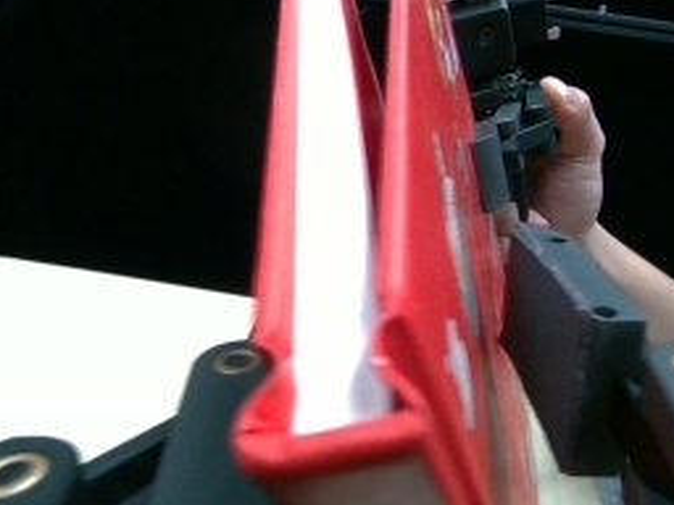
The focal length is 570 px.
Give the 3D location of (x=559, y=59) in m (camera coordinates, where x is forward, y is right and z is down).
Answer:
(1.206, 0.489, -0.426)

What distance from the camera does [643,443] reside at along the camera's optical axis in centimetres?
6.9

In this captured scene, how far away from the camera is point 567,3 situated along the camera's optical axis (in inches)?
47.39

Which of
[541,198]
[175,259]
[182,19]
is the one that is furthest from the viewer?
[175,259]

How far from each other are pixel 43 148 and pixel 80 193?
0.453ft

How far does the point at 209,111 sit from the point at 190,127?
6.2 centimetres

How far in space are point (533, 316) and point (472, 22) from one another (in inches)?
8.12

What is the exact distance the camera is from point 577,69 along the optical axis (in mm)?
1206

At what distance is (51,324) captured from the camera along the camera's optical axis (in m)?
0.520

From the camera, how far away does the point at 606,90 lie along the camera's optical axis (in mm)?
1212

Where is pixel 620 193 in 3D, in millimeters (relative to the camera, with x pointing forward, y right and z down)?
(1284, 663, -139)

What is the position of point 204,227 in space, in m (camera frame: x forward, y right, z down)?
(1.475, -0.333, -0.065)

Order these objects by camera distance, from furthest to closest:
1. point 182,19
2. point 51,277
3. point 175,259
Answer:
1. point 175,259
2. point 182,19
3. point 51,277

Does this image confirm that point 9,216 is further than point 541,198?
Yes

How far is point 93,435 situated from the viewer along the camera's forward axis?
395mm

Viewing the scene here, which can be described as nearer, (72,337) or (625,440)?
(625,440)

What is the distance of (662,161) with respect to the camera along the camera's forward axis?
1.243 meters

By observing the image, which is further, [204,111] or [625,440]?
[204,111]

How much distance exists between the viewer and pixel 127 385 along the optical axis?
1.471ft

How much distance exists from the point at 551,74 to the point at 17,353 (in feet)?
3.761

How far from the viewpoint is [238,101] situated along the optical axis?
135.4cm

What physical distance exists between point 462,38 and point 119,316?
0.414 m

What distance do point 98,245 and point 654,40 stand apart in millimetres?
1416
